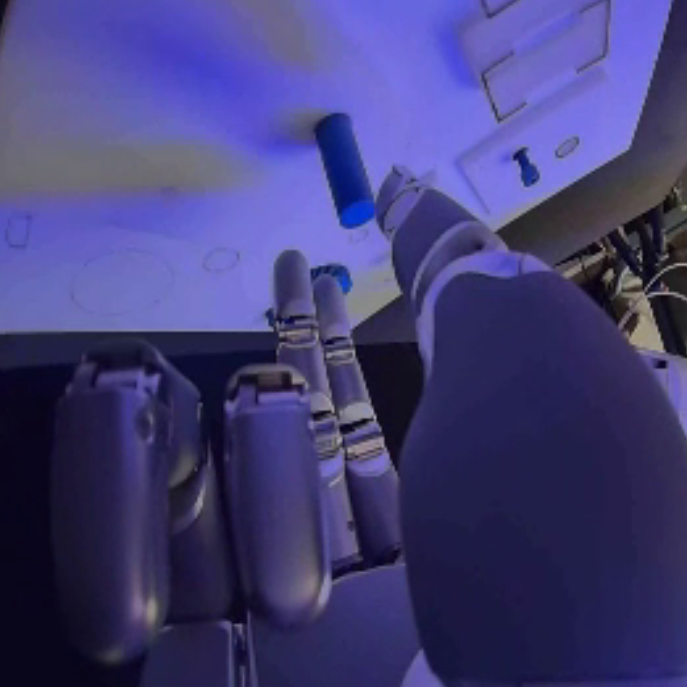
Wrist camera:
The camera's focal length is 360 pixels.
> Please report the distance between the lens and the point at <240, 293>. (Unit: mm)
264 mm
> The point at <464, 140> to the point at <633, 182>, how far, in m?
0.372 m
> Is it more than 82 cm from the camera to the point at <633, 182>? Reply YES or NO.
NO
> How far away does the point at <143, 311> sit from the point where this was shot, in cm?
22.7 cm
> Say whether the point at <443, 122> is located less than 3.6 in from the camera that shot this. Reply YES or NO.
NO
